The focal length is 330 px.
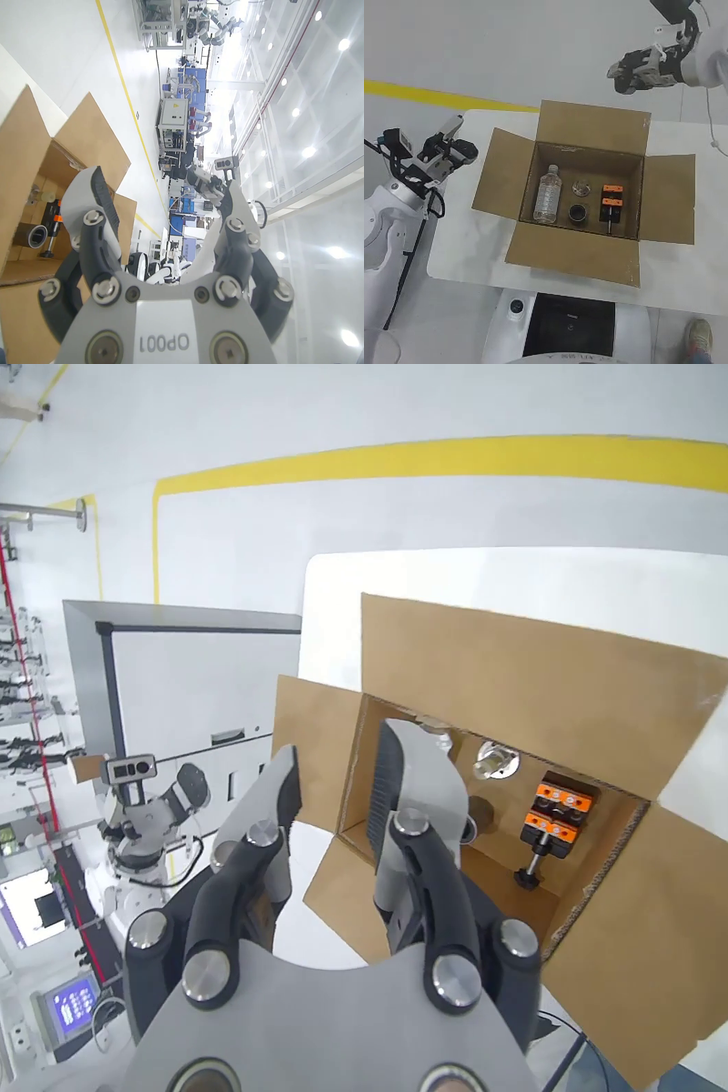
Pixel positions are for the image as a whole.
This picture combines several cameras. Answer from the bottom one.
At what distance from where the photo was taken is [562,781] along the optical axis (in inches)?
16.64

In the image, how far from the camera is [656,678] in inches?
9.37

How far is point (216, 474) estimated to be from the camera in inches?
64.57

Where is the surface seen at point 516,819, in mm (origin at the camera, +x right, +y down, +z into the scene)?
(216, 138, 496)

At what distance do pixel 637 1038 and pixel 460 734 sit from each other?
36.5 centimetres

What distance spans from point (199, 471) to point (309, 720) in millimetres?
2050

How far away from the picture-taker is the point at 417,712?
1.281 feet

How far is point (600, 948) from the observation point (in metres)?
0.303

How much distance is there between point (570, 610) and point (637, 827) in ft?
0.853

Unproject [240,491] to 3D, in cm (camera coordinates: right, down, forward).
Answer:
(-60.6, -115.0, 156.6)

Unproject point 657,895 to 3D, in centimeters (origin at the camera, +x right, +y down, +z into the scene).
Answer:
(23.2, 13.2, 26.9)

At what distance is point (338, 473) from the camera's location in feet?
4.070

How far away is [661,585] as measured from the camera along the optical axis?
1.177 ft

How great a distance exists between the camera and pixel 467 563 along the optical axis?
18.91 inches

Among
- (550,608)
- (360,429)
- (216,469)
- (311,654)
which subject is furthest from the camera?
(216,469)

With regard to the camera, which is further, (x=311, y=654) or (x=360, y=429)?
(x=360, y=429)

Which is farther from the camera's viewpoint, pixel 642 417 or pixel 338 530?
pixel 338 530

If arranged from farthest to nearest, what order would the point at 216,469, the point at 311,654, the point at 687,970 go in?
1. the point at 216,469
2. the point at 311,654
3. the point at 687,970

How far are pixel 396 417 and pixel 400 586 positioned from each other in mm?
949

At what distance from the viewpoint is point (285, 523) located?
4.733 feet

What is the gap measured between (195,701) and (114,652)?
23.5 cm

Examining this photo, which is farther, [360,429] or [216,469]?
[216,469]

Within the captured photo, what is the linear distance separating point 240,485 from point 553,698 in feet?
6.149
